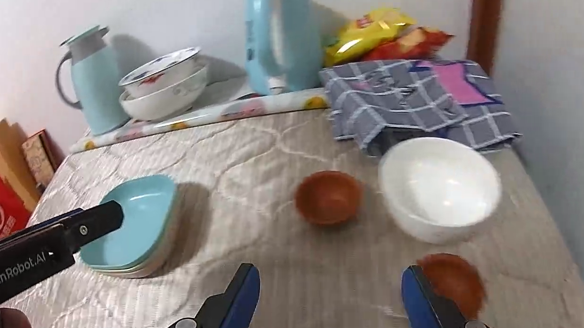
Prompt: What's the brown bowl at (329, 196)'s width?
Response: Approximately 6.9cm.

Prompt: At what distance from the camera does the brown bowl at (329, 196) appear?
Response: Depth: 32.3cm.

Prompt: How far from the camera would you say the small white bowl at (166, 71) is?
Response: It's about 40.9cm away.

